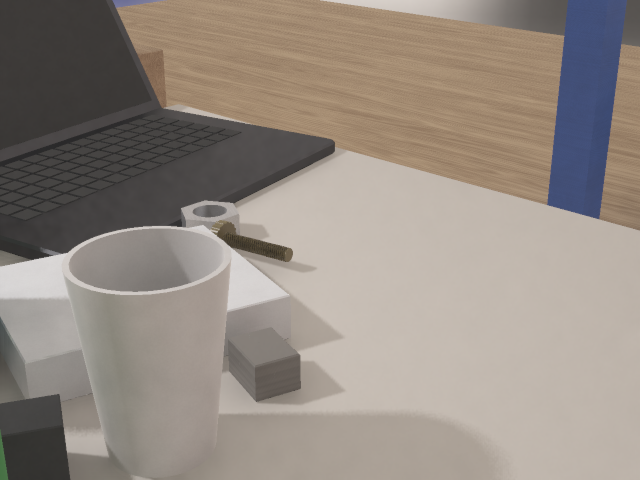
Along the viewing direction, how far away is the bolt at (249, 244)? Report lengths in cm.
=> 63.7 cm
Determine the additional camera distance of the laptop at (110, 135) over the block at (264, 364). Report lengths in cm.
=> 39.9 cm
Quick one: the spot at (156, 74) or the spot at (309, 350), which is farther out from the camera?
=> The spot at (156, 74)
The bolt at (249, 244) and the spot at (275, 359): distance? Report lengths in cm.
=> 16.8 cm
